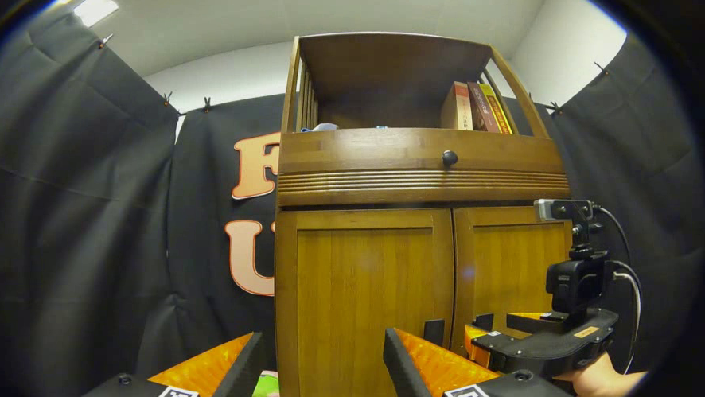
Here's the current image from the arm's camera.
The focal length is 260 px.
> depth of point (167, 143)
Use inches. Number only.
37.3
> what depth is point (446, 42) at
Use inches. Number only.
23.8
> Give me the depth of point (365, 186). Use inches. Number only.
15.8
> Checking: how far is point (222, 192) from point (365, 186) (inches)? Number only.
30.5
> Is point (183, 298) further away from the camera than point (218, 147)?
No.
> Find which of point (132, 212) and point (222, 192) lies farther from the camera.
point (222, 192)
